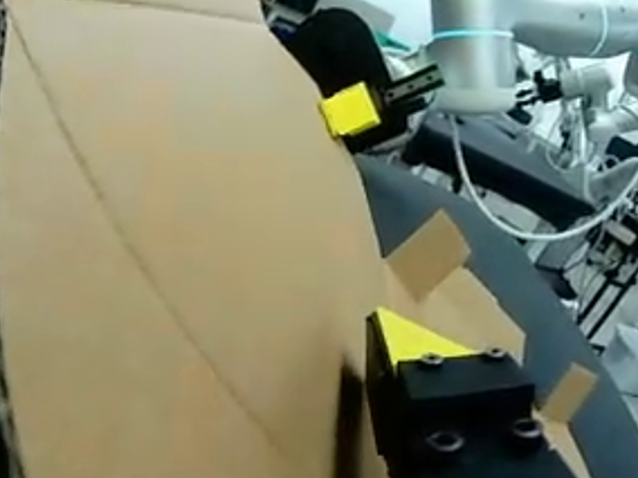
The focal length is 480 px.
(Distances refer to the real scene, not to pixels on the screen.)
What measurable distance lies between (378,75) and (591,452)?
13.12 inches

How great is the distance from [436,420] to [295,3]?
4434 mm

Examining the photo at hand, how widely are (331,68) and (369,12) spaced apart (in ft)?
14.70

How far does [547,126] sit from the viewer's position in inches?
155.46

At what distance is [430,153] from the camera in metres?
1.34

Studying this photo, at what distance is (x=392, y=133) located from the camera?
0.34 meters

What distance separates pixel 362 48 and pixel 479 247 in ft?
1.09

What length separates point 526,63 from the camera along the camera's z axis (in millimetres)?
1990

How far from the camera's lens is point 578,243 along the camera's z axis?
1.96 meters

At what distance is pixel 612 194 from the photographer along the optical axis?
1.78 metres

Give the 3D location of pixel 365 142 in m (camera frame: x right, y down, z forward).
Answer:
(0.035, -0.073, 0.354)

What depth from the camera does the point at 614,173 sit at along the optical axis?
1.73 meters

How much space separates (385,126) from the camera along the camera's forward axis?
1.102ft

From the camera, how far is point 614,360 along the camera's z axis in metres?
1.98

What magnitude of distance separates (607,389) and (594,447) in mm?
111

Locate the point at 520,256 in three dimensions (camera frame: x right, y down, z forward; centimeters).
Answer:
(27.4, 3.3, 61.5)

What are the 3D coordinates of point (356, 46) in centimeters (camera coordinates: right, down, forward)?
(2.8, -14.5, 33.7)
